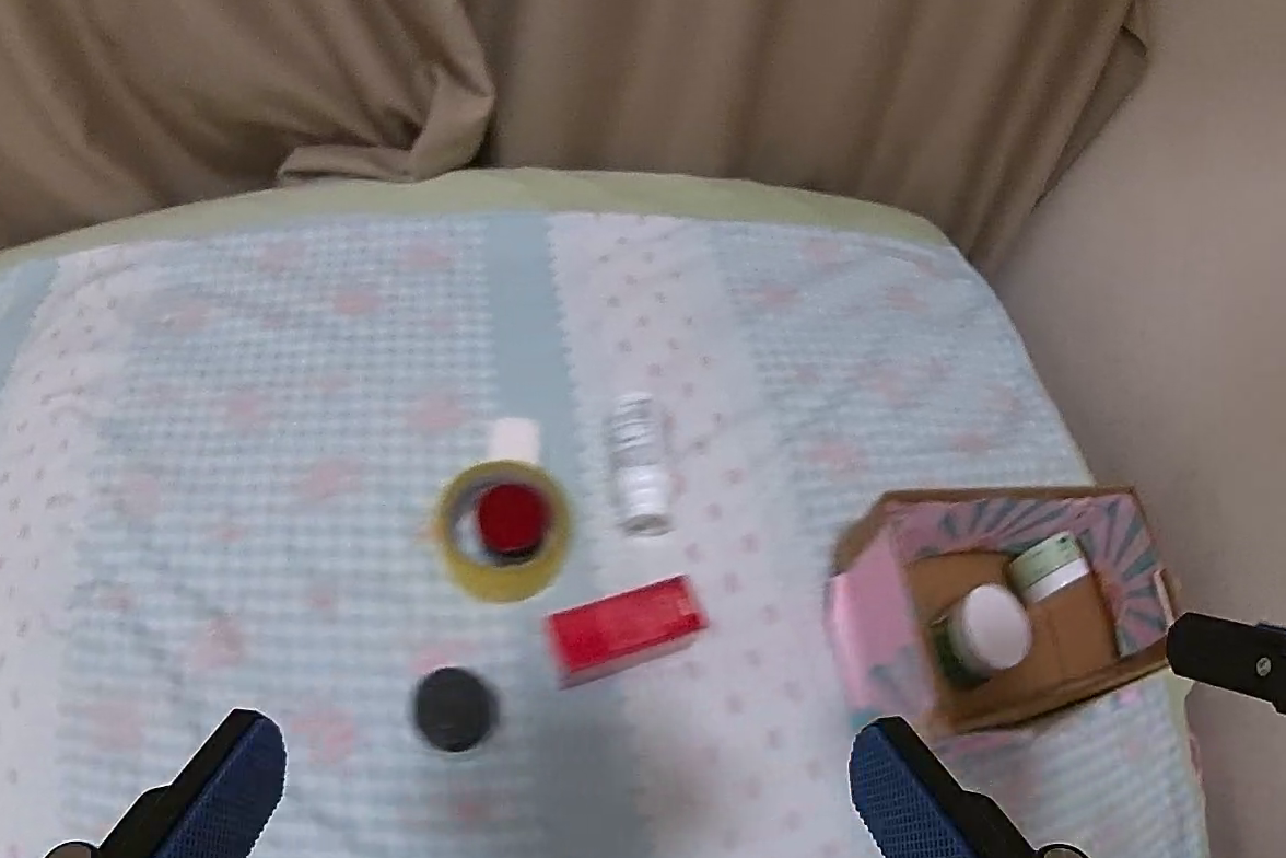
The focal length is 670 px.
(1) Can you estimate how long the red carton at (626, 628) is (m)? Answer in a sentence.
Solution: The true length of the red carton at (626, 628), not its pixel size, is 0.102 meters.
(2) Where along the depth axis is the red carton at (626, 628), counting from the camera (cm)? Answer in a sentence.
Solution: From where the picture was taken, the red carton at (626, 628) is about 43.9 centimeters away.
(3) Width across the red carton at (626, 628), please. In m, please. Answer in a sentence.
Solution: A grasp on the red carton at (626, 628) requires a jaw opening of about 0.045 meters.
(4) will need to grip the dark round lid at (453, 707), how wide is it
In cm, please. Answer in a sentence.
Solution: The real width of the dark round lid at (453, 707) is roughly 5.3 centimeters.
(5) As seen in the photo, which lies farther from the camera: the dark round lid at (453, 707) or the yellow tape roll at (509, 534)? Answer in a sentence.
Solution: In terms of distance to the camera, between the dark round lid at (453, 707) and the yellow tape roll at (509, 534) the larger belongs to the yellow tape roll.
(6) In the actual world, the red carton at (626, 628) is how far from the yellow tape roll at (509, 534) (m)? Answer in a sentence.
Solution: Between the red carton at (626, 628) and the yellow tape roll at (509, 534), the distance is 0.104 meters.
